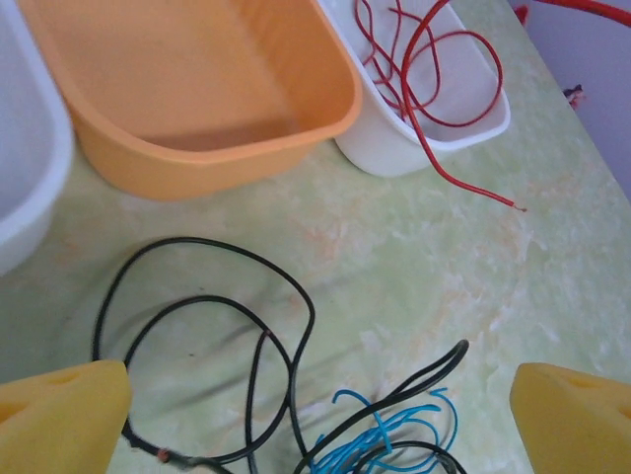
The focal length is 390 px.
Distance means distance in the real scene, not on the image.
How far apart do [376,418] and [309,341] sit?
0.187ft

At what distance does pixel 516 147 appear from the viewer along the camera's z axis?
441 millimetres

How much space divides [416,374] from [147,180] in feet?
0.657

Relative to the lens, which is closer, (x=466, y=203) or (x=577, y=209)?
(x=466, y=203)

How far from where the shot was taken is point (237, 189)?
0.245 metres

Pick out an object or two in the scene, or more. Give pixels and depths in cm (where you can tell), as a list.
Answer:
- white plastic tub [394, 149]: 26.5 cm
- thin black wire [201, 240]
- thin light-blue wire [380, 426]
- green marbled tabletop [414, 268]: 29.3 cm
- thin curly red wire [499, 79]

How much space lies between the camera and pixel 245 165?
0.192 metres

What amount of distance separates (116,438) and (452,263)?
275mm

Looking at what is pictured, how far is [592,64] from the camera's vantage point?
0.600m

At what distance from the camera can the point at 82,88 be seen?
0.218 metres

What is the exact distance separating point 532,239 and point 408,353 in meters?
0.213

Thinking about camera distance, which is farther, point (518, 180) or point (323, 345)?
point (518, 180)

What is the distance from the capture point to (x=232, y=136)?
0.833 ft

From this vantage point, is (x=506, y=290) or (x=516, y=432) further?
(x=506, y=290)

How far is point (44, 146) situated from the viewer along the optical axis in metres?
0.151

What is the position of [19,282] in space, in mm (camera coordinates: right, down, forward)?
(-133, 21, 172)

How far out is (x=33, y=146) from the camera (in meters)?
0.182

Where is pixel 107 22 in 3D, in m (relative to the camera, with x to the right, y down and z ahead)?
(-0.131, -0.135, 0.242)
